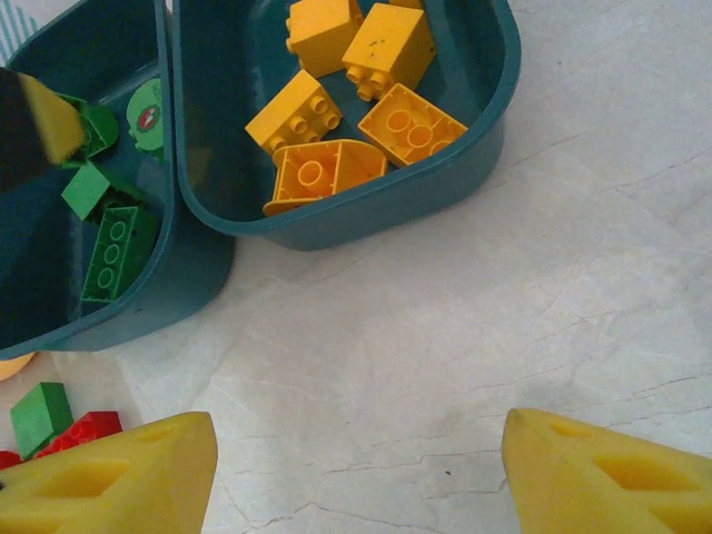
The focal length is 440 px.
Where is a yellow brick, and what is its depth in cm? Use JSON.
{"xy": [392, 50], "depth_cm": 22.6}
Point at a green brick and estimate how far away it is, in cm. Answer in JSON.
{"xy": [40, 416], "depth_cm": 27.9}
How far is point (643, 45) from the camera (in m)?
0.211
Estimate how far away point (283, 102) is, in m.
0.246
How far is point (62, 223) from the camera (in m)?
0.329
